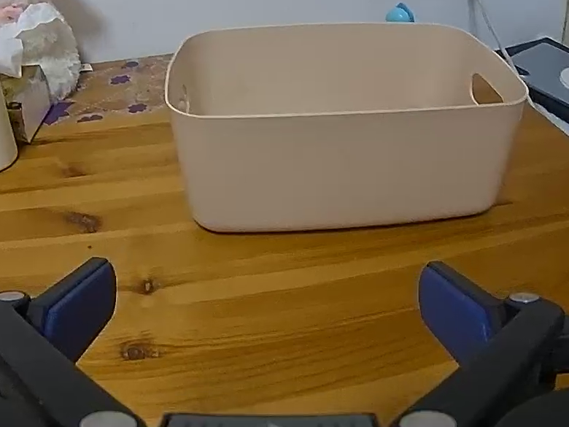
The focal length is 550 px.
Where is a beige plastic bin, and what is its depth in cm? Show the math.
Pixel: (342, 156)
Edges: (173, 135), (522, 116)
Apparent size = √((522 - 173)² + (135 - 116)²) = 350 px
Real size ≈ 27.4 cm
Distance from the camera = focal length × real size / apparent size = 550 × 27.4 / 350 = 43.1 cm
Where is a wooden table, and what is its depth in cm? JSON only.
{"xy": [65, 214], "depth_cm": 48.5}
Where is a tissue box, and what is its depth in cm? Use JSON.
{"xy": [28, 98], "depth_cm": 60.7}
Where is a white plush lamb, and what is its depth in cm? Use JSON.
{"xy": [28, 10], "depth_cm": 64.5}
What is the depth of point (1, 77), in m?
0.606
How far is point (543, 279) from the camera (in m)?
0.394
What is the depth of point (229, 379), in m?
0.329
